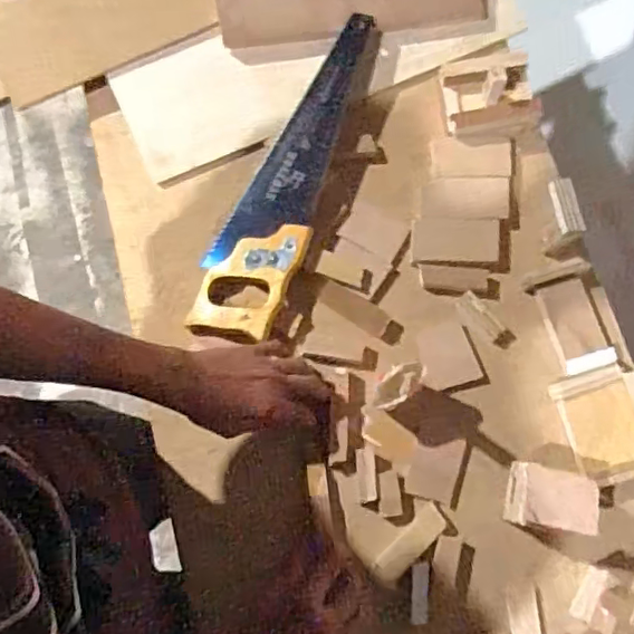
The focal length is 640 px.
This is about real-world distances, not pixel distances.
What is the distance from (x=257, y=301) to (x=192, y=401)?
0.490 ft

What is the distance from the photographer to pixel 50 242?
4.905ft

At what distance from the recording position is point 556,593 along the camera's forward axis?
0.64 m

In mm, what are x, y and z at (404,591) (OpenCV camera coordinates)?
(87, 268, 641)

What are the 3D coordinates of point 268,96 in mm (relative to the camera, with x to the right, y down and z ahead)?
(-55, -255, 728)

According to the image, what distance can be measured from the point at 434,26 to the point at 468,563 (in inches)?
23.59

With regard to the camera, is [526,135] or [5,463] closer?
[5,463]

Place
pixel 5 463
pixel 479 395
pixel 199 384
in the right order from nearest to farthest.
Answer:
pixel 5 463 < pixel 199 384 < pixel 479 395

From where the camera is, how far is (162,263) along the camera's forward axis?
716 millimetres

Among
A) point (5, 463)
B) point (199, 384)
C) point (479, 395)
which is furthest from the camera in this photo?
point (479, 395)

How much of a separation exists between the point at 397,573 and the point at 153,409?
29.9cm

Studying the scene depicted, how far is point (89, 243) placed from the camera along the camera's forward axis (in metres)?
1.50

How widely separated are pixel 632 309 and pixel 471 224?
59.3 cm

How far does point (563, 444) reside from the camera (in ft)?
2.18

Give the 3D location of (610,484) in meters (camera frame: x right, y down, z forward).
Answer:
(0.296, 0.167, 0.645)

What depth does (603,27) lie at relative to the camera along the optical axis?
44.22 inches

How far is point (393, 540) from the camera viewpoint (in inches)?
25.57

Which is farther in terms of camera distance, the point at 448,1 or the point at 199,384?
the point at 448,1

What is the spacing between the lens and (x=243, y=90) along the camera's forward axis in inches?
28.73

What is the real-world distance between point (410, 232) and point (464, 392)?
0.607ft

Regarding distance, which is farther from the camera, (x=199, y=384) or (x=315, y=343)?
(x=315, y=343)

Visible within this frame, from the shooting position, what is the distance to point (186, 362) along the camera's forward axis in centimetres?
59.6

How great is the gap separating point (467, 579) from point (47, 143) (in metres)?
1.33
